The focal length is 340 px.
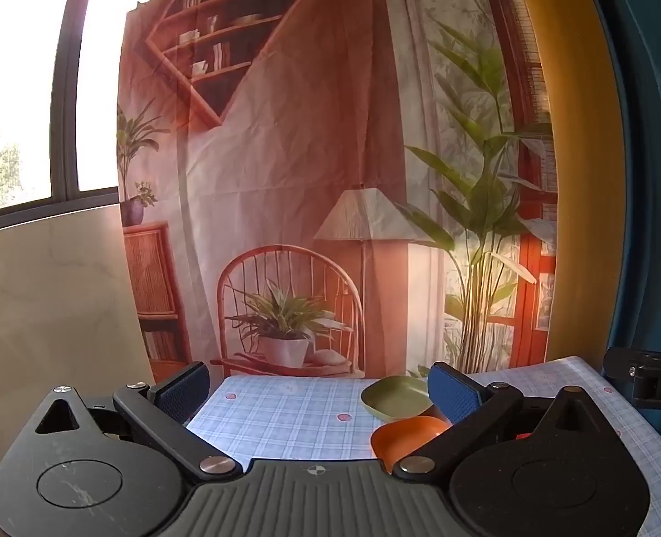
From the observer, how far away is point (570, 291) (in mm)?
786

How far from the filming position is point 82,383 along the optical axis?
90.1 centimetres

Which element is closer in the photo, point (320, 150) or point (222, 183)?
point (320, 150)

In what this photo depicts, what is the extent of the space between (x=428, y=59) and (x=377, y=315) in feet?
2.133

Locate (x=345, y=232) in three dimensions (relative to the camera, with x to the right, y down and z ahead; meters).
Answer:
(0.037, -0.084, 0.804)

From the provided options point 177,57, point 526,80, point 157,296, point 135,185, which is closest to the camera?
point 526,80

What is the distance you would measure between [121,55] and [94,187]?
519 mm

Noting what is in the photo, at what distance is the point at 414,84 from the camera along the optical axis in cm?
69.5

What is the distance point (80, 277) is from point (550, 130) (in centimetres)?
143.9

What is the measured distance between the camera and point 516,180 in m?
0.698

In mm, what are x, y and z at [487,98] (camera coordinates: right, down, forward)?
(373, -405, 669)

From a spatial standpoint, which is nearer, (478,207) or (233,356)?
(478,207)

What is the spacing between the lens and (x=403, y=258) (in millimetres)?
795

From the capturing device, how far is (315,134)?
764mm

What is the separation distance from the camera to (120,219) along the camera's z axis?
0.914 m

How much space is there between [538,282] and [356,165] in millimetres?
532

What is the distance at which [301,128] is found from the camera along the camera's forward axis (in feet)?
2.514

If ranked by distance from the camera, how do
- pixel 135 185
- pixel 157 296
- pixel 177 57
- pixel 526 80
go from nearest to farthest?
pixel 526 80
pixel 177 57
pixel 135 185
pixel 157 296

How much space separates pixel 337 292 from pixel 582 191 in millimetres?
740

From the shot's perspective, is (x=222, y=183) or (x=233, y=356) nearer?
(x=222, y=183)

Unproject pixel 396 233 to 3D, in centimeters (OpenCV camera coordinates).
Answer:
(15.4, -8.2, 78.3)

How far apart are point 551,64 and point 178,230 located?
112.2cm

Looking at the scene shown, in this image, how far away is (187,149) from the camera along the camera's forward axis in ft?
2.714
